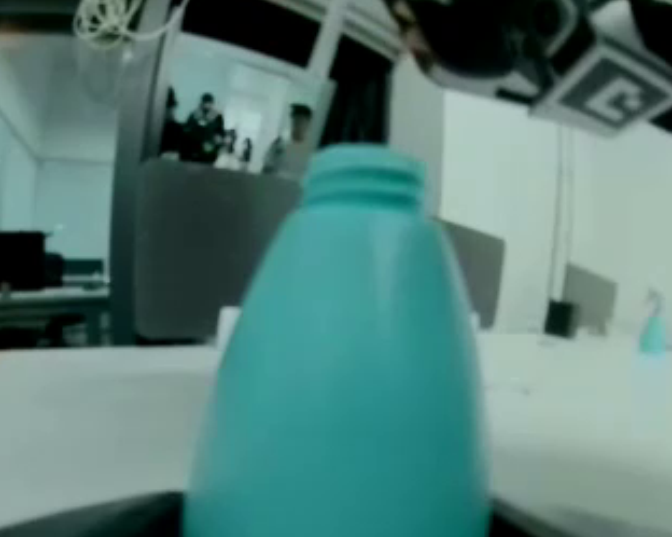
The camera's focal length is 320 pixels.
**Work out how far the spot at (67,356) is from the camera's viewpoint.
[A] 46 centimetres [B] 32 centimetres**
B

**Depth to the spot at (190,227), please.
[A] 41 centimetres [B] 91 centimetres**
A

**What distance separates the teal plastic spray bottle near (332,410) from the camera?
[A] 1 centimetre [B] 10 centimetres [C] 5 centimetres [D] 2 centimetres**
C

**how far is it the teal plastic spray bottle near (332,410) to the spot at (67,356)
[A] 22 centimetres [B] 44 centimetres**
B

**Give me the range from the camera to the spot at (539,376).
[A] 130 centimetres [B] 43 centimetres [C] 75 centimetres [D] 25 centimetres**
B

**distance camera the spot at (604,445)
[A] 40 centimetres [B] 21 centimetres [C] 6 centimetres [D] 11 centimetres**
B

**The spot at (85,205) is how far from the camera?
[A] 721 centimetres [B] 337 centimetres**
B

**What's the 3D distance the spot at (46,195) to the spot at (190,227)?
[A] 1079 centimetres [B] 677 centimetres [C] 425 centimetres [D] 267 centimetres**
C

